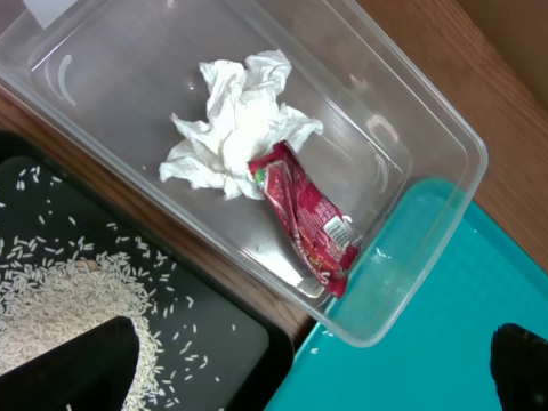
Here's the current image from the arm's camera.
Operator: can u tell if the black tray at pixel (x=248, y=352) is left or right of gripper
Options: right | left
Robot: left
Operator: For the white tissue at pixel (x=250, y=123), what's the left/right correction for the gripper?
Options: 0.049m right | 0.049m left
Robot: 0.049m left
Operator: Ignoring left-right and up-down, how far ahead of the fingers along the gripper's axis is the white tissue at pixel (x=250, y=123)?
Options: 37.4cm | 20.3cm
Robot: 20.3cm
